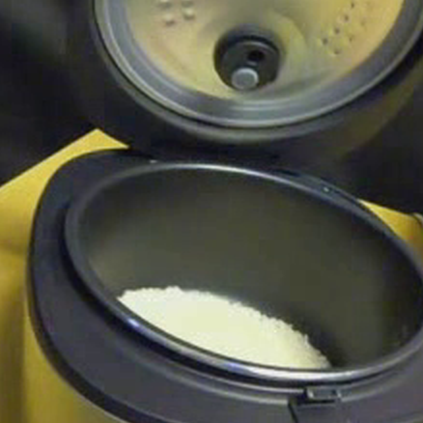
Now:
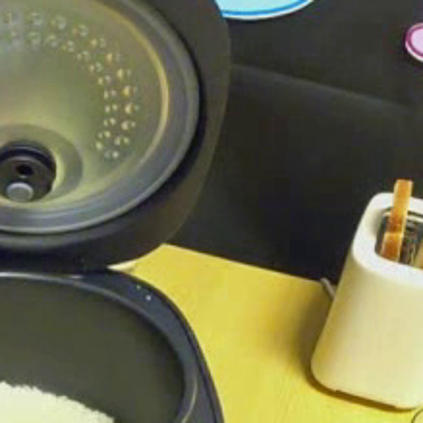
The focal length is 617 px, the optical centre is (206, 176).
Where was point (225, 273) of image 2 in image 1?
hidden
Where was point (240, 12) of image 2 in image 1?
out of view
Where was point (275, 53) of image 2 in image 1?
out of view
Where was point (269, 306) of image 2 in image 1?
hidden
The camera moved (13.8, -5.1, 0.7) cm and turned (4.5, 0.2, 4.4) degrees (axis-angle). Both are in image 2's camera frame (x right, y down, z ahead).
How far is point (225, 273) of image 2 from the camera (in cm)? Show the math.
In image 1: hidden, so can't triangulate
Depth by eye ~ 77.3 cm
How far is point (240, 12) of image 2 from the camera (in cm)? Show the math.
In image 1: out of view, so can't triangulate
Depth by eye ~ 76.4 cm
